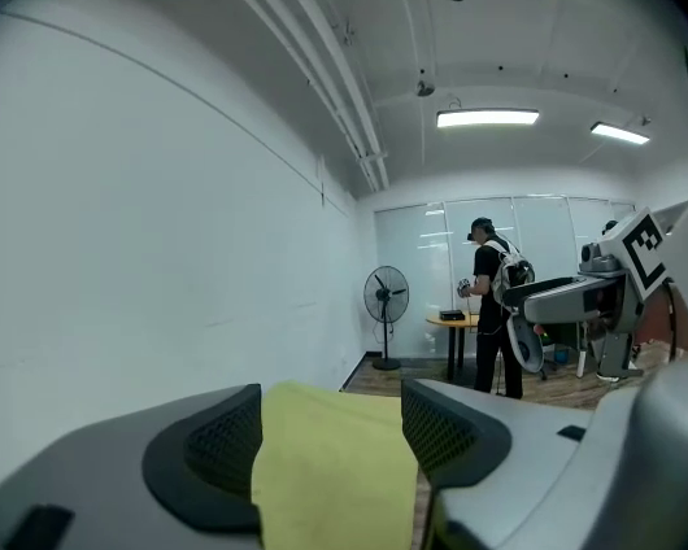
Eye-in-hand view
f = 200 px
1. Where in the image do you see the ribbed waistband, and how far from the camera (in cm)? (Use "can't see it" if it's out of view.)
can't see it
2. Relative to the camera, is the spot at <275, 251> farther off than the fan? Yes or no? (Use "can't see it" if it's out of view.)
No
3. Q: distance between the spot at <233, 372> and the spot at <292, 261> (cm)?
Looks like 78.6 cm.
